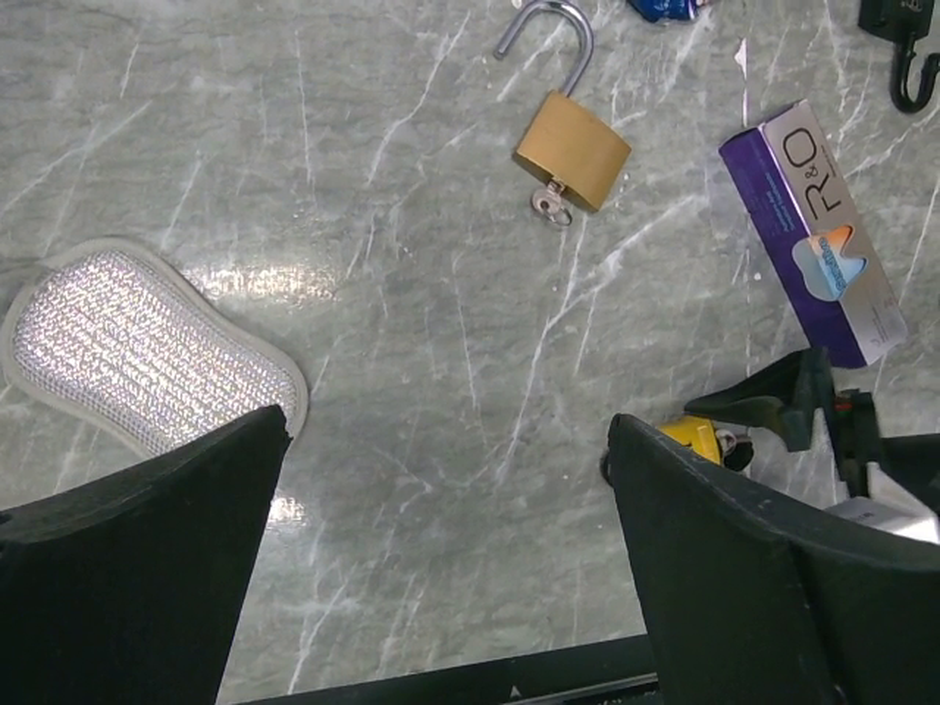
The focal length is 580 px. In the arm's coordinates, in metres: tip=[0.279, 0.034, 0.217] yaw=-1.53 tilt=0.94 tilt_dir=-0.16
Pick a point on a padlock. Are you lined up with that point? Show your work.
Padlock: at (569, 150)
Where the gripper would land if it went straight down: (369, 393)
Offset right in the picture: about 0.121 m
Offset up in the picture: about 0.156 m
Picture right, in the arm's axes = (cos(yaw), sin(yaw)) = (cos(-1.53), sin(-1.53)) = (0.041, -0.999)
Picture up, in the arm's axes = (-sin(yaw), cos(yaw)) = (0.999, 0.041)
Move = offset right * picture right + offset up * picture up = 0.121 * (0.041, -0.999) + 0.156 * (0.999, 0.041) = (0.161, -0.114) m
Target = tip + move = (0.279, 0.034) + (0.161, -0.114) = (0.440, -0.080) m
Length of the move = sqrt(0.161^2 + (-0.114)^2) = 0.197 m
Lined up (within 0.02 m)? 0.197 >= 0.02, so no
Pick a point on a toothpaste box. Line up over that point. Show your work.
Toothpaste box: at (782, 165)
Where the gripper would land if it went straight down: (369, 393)
Offset right in the picture: about 0.268 m
Offset up in the picture: about 0.156 m
Picture right, in the arm's axes = (cos(yaw), sin(yaw)) = (cos(-1.53), sin(-1.53)) = (0.041, -0.999)
Picture up, in the arm's axes = (-sin(yaw), cos(yaw)) = (0.999, 0.041)
Move = offset right * picture right + offset up * picture up = 0.268 * (0.041, -0.999) + 0.156 * (0.999, 0.041) = (0.167, -0.261) m
Target = tip + move = (0.279, 0.034) + (0.167, -0.261) = (0.446, -0.227) m
Length of the move = sqrt(0.167^2 + (-0.261)^2) = 0.310 m
Lined up before moving (within 0.02 m)? 0.310 >= 0.02, so no
